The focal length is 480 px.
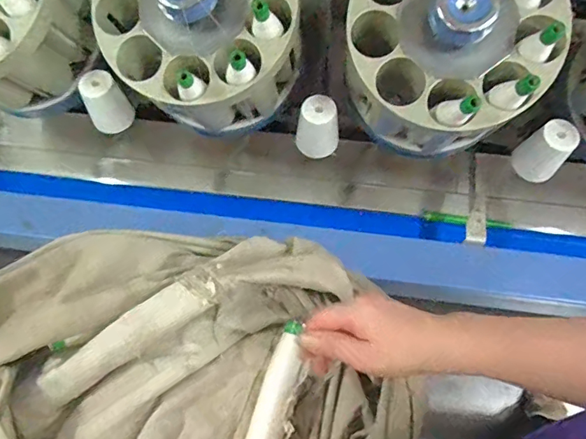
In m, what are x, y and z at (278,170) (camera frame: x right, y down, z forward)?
(-0.037, -0.121, 1.205)

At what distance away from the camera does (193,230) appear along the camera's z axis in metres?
1.162

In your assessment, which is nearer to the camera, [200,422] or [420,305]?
[200,422]

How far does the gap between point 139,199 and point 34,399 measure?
747mm

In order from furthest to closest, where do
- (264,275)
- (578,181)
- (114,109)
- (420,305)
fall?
(578,181), (420,305), (114,109), (264,275)

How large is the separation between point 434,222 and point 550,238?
0.957 feet

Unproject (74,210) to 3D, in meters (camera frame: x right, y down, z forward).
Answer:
(-0.527, -0.021, 1.165)

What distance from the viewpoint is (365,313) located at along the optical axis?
0.388 metres

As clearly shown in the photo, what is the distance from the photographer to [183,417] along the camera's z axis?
1.651 feet

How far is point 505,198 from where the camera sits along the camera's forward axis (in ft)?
3.879

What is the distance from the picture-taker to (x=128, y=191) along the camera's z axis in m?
1.219

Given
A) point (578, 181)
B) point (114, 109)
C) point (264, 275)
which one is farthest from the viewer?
point (578, 181)

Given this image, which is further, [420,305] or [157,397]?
[420,305]

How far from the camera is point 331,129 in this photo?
2.191 feet

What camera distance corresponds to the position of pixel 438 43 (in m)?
0.535

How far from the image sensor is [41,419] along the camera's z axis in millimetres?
497

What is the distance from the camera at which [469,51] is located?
1.725 feet

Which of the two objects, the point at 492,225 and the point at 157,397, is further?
the point at 492,225

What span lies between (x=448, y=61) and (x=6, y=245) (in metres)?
1.111

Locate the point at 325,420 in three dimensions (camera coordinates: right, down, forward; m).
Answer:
(0.036, 0.218, 0.526)

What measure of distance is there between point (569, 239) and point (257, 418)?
1.006 metres

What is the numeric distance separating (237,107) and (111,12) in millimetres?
197

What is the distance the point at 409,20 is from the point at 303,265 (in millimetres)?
297
